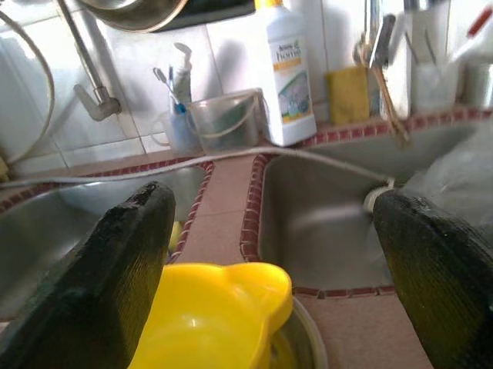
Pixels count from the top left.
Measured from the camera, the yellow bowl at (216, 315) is 6.8 inches away.
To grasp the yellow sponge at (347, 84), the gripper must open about 2.5 inches.
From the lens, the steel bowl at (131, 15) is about 18.4 inches away.
